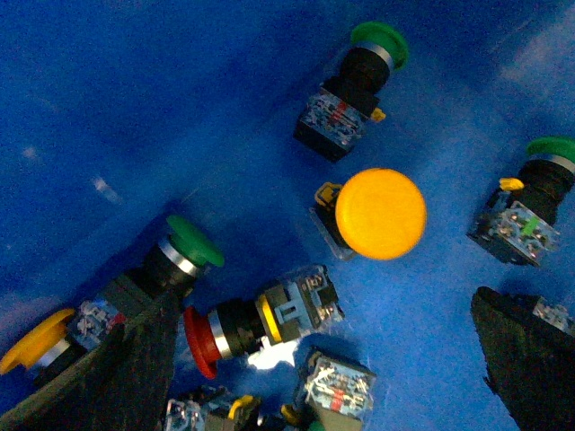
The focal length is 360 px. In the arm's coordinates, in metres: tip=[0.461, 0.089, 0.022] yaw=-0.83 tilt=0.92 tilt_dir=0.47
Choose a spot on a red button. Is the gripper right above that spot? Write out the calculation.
Red button: pixel (234, 330)
Going straight down, the gripper lands at: (243, 320)
Gap right in the picture: about -0.005 m
Gap up in the picture: about -0.005 m
Picture right, in the arm's axes = (cos(yaw), sin(yaw)) = (cos(-0.83), sin(-0.83)) = (0.675, -0.738)
Picture up, in the arm's axes = (-sin(yaw), cos(yaw)) = (0.738, 0.675)
Move = gap right * picture right + gap up * picture up = -0.005 * (0.675, -0.738) + (-0.005) * (0.738, 0.675) = (-0.007, 0.000) m
Goal = tip + move = (0.461, 0.089) + (-0.007, 0.000) = (0.454, 0.089) m
Length of the move = sqrt((-0.007)^2 + 0.000^2) = 0.007 m
Lined up (within 0.02 m)? 0.007 < 0.02, so yes
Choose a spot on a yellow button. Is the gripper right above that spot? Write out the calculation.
Yellow button: pixel (380, 213)
Going straight down, the gripper lands at: (243, 320)
Gap right in the picture: about 0.037 m
Gap up in the picture: about 0.038 m
Picture right, in the arm's axes = (cos(yaw), sin(yaw)) = (cos(-0.83), sin(-0.83)) = (0.675, -0.738)
Picture up, in the arm's axes = (-sin(yaw), cos(yaw)) = (0.738, 0.675)
Move = gap right * picture right + gap up * picture up = 0.037 * (0.675, -0.738) + 0.038 * (0.738, 0.675) = (0.053, -0.002) m
Goal = tip + move = (0.461, 0.089) + (0.053, -0.002) = (0.514, 0.087) m
Length of the move = sqrt(0.053^2 + (-0.002)^2) = 0.053 m
Lined up (within 0.02 m)? 0.053 >= 0.02, so no
